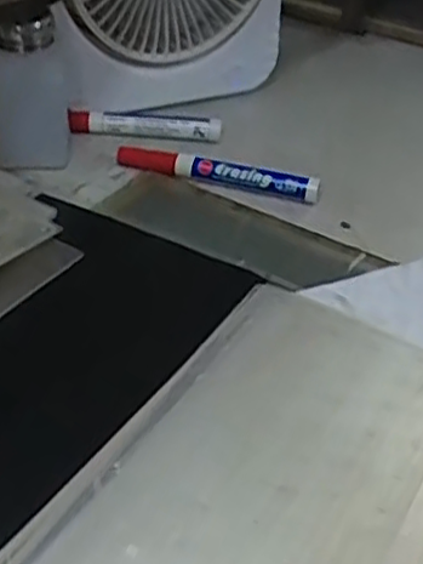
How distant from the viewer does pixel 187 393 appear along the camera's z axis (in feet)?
1.140

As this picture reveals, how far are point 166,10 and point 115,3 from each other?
0.040m

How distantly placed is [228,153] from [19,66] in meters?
0.169

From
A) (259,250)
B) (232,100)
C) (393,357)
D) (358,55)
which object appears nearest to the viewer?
(393,357)

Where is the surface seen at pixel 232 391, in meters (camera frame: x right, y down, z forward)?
(0.009, 0.048, 0.348)

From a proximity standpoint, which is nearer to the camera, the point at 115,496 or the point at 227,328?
the point at 115,496

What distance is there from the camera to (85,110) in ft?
1.897

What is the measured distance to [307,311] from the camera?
39.6 cm

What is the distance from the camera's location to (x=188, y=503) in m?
0.296

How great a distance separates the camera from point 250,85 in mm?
639

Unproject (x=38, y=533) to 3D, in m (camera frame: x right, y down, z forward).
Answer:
(-0.064, 0.092, 0.285)

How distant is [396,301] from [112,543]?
225 mm

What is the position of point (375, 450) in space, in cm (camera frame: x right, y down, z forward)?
(6.6, 6.9, 32.5)

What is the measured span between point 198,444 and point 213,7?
1.285 ft

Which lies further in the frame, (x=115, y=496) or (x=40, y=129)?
(x=40, y=129)

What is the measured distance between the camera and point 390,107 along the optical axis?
2.687ft

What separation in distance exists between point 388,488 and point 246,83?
409mm

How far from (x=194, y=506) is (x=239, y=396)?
2.50 inches

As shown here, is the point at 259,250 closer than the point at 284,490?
No

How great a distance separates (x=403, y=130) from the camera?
843 millimetres

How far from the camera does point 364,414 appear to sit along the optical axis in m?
0.341

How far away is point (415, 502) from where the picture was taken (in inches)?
11.96

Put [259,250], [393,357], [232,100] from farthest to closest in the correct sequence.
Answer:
[232,100]
[259,250]
[393,357]
